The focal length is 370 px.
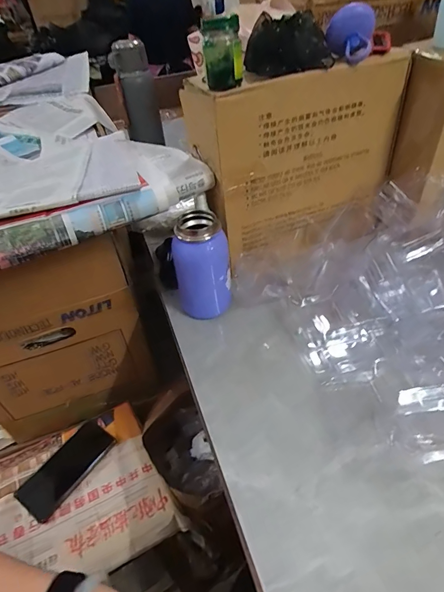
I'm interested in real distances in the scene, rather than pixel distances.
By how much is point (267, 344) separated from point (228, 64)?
33.7 centimetres

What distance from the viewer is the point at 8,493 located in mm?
638

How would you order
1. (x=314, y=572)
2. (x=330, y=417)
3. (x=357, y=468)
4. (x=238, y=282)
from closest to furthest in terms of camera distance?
(x=314, y=572) < (x=357, y=468) < (x=330, y=417) < (x=238, y=282)

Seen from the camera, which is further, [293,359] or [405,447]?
[293,359]

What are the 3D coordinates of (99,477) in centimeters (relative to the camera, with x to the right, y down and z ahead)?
(-21.6, 32.0, 64.9)

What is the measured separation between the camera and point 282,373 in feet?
1.50

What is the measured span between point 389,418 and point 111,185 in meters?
0.43

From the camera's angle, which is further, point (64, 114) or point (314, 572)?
point (64, 114)

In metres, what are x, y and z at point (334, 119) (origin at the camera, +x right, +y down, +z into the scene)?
(0.152, -0.238, 0.495)

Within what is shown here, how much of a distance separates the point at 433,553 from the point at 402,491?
0.05 meters

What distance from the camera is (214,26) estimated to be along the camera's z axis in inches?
15.61

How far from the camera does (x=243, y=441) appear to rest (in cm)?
39.5

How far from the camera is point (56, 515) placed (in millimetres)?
604

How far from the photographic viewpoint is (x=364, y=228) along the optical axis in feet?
2.03

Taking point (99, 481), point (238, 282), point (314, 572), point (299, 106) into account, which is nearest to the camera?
point (314, 572)

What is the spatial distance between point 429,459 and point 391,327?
0.17 metres

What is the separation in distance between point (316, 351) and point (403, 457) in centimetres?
15.0

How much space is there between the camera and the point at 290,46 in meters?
0.42

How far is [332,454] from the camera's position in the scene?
37.6 cm

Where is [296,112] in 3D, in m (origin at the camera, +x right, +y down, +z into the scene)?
(0.095, -0.233, 0.468)

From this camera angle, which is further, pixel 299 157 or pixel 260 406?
pixel 299 157

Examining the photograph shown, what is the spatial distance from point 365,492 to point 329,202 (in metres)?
0.41

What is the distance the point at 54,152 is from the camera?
66.1 cm
